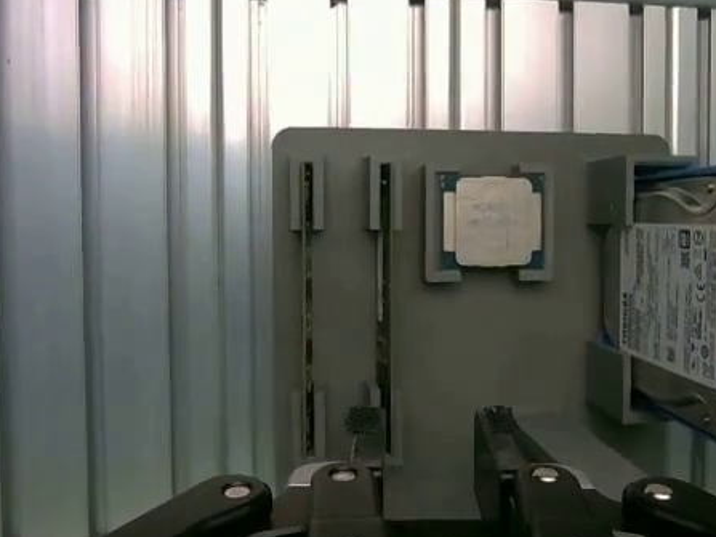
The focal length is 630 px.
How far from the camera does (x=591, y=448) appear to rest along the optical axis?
27.3 cm

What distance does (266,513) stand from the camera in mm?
103

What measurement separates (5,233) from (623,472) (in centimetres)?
29.1

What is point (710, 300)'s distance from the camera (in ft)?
0.762

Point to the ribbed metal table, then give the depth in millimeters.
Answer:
(88, 244), 309 millimeters

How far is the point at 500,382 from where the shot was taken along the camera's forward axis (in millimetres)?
322

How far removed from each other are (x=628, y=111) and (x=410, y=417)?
19.8cm

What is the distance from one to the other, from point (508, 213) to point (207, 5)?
0.179 m

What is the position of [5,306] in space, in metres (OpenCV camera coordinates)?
(-0.167, 0.018, 0.307)

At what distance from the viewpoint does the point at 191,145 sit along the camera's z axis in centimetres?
30.9

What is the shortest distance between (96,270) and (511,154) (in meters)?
0.212

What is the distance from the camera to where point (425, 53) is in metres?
0.316

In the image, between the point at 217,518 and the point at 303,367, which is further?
the point at 303,367

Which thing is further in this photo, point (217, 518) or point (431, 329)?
point (431, 329)

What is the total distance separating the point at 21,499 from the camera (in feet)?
1.028

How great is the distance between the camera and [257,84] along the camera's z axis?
1.017 ft

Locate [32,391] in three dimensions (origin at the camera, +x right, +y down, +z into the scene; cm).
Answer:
(-15.5, 5.9, 31.0)

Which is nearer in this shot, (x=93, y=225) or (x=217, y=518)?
(x=217, y=518)
